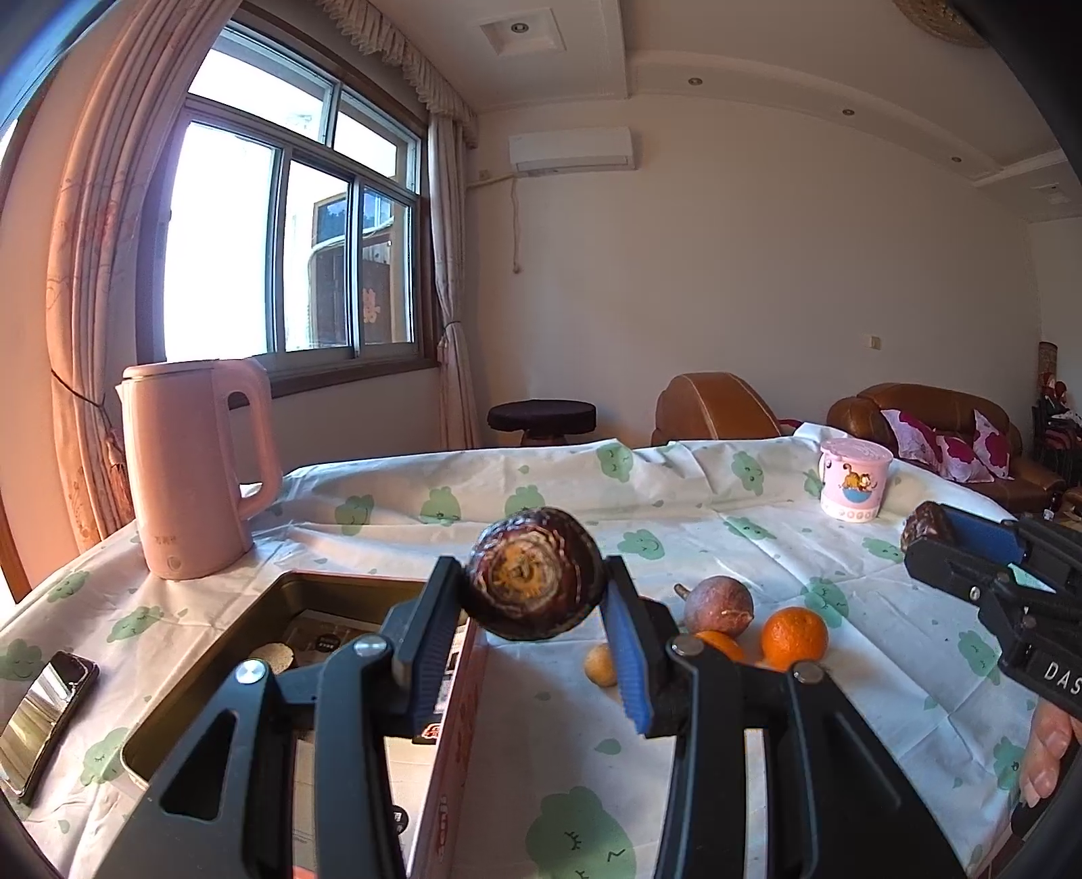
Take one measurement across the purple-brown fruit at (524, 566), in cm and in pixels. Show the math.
Actual span ≈ 3.5 cm
Opposite edges: (504, 519), (554, 635)
Apparent span = √((554 - 504)² + (635 - 519)²) = 126 px
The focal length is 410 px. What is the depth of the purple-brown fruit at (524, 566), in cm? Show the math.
Distance from the camera = focal length · actual span / apparent span = 410 · 3.5 / 126 = 11.4 cm
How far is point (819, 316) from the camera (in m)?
2.070
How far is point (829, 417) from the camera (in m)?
2.127
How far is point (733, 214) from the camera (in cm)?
203.1
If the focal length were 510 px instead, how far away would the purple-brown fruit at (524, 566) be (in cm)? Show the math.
Distance from the camera = focal length · actual span / apparent span = 510 · 3.5 / 126 = 14.2 cm
